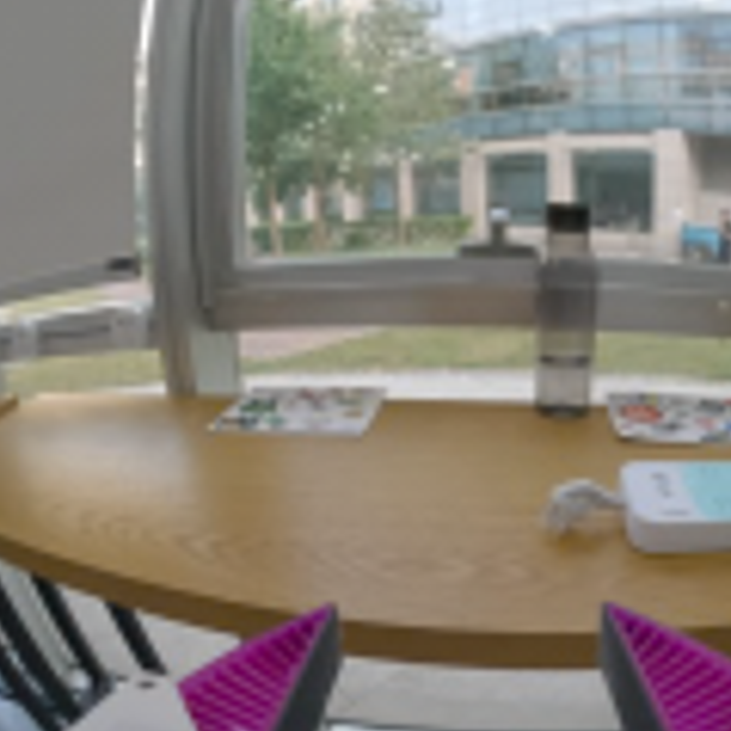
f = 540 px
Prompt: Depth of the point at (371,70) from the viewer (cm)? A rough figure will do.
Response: It's roughly 71 centimetres from the lens.

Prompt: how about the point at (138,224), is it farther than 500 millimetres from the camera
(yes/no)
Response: Yes.

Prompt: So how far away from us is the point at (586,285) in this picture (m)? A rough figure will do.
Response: The depth is 0.56 metres.

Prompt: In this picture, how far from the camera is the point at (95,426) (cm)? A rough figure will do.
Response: I'd say 72 centimetres.

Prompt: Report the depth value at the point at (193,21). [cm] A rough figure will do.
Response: 68 centimetres.

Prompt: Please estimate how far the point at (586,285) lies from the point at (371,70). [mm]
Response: ~454 millimetres

